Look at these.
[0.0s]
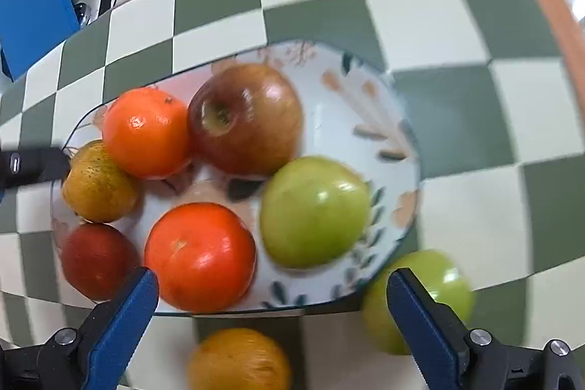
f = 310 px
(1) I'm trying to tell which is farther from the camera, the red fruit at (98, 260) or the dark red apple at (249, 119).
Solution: the red fruit
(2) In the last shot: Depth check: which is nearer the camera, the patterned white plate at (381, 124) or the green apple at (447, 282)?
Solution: the green apple
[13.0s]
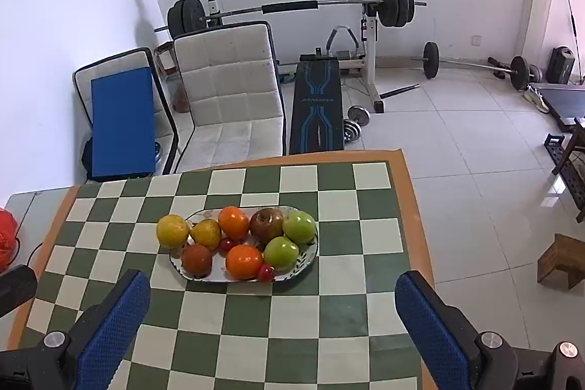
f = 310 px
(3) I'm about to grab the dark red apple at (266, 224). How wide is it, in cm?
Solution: approx. 5.9 cm
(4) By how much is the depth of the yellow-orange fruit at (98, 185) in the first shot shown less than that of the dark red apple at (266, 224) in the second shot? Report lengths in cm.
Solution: 36.1 cm
